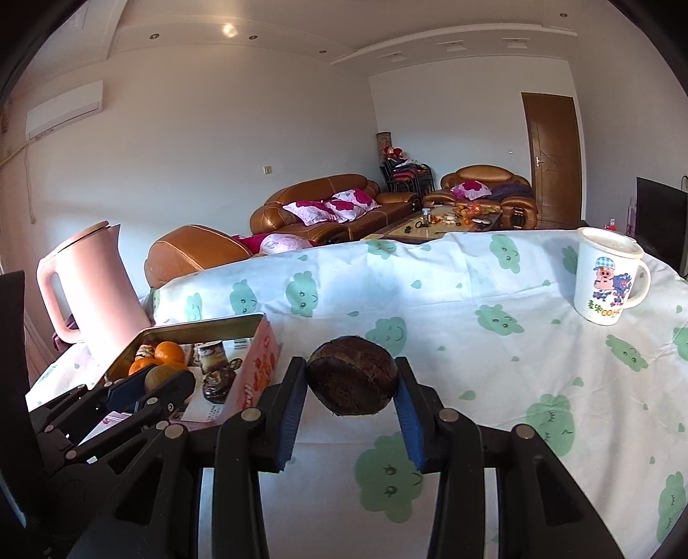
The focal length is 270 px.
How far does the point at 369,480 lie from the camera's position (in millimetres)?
137

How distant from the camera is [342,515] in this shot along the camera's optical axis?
116mm

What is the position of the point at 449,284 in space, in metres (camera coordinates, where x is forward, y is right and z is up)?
(0.316, 0.128, 0.014)

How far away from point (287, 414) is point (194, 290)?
1.218ft

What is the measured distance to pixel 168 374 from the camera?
0.153m

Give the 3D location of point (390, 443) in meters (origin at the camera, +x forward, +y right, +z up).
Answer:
(0.160, 0.030, -0.102)

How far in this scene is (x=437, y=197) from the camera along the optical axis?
3208 mm

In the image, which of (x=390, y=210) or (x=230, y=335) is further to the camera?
(x=390, y=210)

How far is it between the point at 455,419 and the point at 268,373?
0.203 metres

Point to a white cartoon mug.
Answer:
(609, 275)

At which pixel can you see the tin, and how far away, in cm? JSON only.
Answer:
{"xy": [258, 366], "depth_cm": 21.7}

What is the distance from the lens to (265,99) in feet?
7.659

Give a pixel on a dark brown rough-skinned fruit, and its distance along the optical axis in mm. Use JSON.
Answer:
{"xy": [351, 376], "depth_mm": 97}

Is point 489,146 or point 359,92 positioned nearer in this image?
point 489,146

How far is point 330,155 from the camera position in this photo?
10.782 feet

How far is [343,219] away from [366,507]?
2.573 metres

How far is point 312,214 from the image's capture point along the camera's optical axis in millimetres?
2329

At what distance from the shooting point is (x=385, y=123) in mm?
3896

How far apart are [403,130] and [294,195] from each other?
2.596 metres

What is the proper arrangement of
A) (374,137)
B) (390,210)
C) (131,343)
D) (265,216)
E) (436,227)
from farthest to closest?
(374,137), (390,210), (265,216), (436,227), (131,343)
